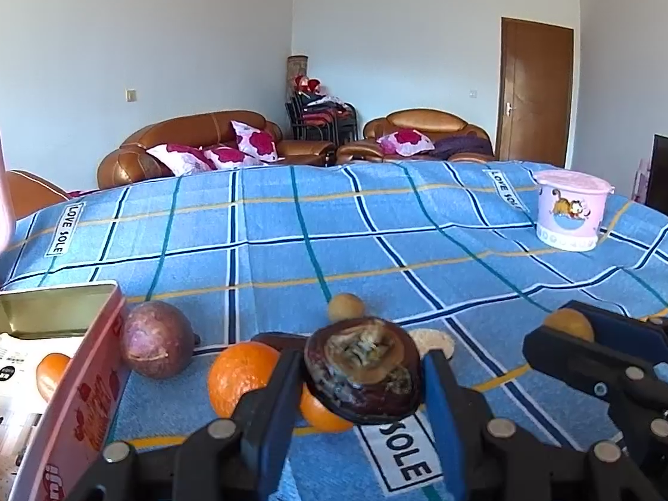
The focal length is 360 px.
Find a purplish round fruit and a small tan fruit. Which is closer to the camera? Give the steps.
Purplish round fruit: pixel (155, 340), depth ~ 17.7 cm
Small tan fruit: pixel (345, 305), depth ~ 24.7 cm
Depths: 17.7 < 24.7
Closer to the camera: purplish round fruit
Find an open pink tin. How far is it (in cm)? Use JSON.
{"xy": [74, 419], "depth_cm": 12.1}
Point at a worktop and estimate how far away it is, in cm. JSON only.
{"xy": [490, 229], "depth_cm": 43.9}
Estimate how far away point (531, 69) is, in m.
3.44
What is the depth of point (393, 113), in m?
3.82
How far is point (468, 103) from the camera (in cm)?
379.6
